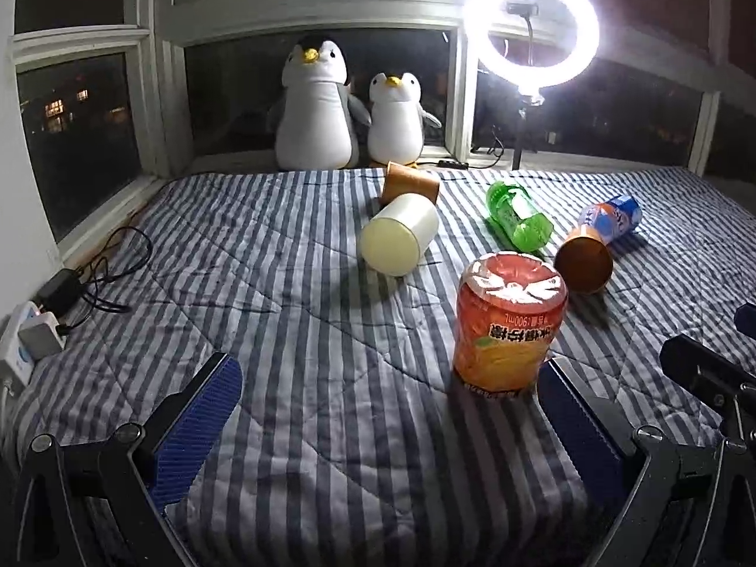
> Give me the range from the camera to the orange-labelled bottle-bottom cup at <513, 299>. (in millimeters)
237 millimeters.
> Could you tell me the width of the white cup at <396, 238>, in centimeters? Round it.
7 centimeters.
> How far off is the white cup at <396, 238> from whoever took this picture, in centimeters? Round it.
40 centimeters.
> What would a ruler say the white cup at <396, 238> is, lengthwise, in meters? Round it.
0.11 meters.
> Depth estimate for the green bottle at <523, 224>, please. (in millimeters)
449 millimeters.
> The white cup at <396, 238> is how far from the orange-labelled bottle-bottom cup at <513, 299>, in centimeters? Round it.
18 centimeters.
